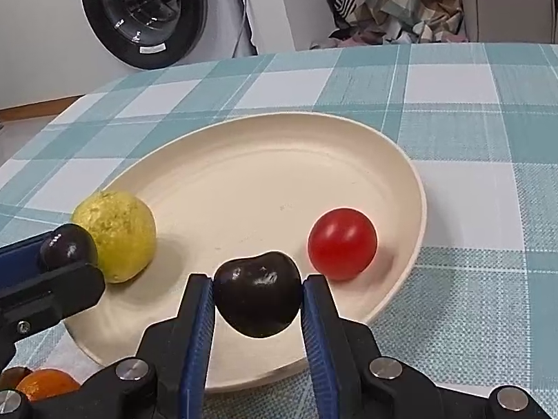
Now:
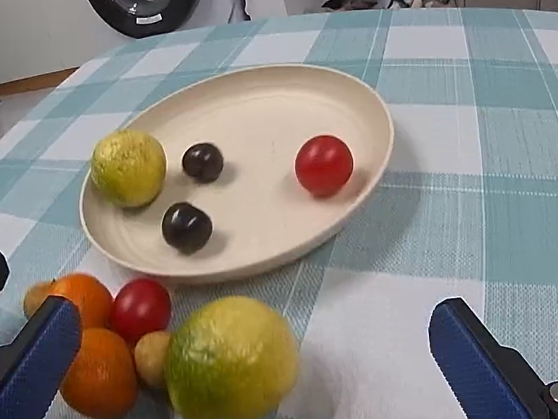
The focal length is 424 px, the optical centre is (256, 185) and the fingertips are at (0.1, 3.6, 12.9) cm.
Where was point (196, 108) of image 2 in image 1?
[194, 161]
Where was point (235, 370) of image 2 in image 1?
out of view
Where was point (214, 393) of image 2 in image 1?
out of view
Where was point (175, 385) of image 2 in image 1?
out of view
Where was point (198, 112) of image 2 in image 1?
[197, 166]
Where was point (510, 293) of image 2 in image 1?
[557, 401]
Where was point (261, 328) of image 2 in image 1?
out of view
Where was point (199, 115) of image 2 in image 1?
[198, 170]
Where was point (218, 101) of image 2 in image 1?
[220, 154]
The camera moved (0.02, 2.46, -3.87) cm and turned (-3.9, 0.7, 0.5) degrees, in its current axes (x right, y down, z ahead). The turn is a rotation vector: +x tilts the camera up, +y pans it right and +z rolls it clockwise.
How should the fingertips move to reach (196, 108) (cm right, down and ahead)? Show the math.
Match in image 1: (194, 161)
Lens distortion: too large to triangulate
Depth ~ 32.9 cm
Right of the camera ~ -4.8 cm
Down from the camera ~ -6.2 cm
From the fingertips = (right, down, depth) - fingertips = (-4.8, -6.2, 32.9) - (0.1, 3.6, 12.9) = (-4.9, -9.8, 20.0) cm
Between the fingers? no
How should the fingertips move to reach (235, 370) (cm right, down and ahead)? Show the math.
Match in image 1: out of view, so can't triangulate
Depth ~ 12.7 cm
Right of the camera ~ -0.7 cm
Down from the camera ~ 5.9 cm
From the fingertips = (right, down, depth) - fingertips = (-0.7, 5.9, 12.7) - (0.1, 3.6, 12.9) = (-0.8, 2.3, -0.2) cm
Between the fingers? no
